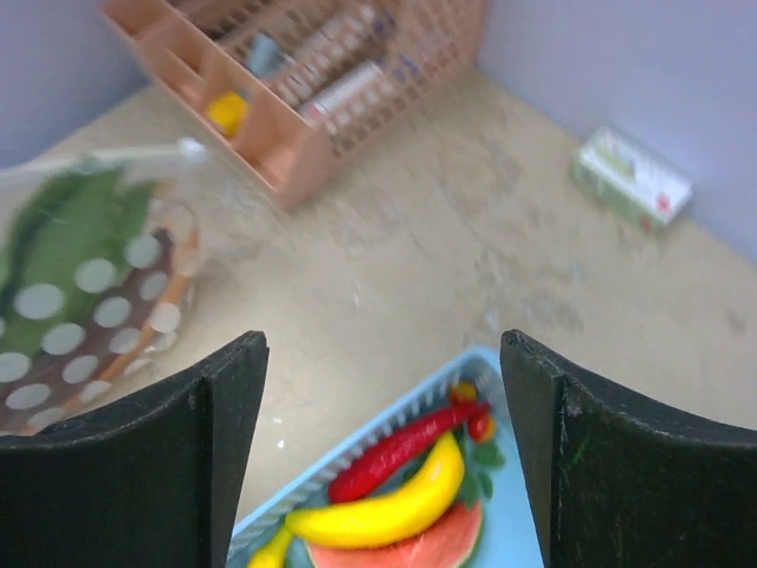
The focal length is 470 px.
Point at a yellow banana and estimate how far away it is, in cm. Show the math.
Pixel: (374, 521)
Opposite edges: (313, 544), (464, 467)
Size in the image = sqrt((464 - 313)^2 + (544 - 467)^2) = 169 px
Real size: about 13.5 cm
Distance from the camera = focal length * real size / size in the image = 470 * 13.5 / 169 = 37.5 cm
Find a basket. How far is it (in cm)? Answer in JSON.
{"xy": [509, 537], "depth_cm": 38.8}
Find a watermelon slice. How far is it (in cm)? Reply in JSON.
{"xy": [445, 544], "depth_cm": 36.3}
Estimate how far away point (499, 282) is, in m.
0.48
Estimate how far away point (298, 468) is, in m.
0.42
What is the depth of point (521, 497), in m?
0.40
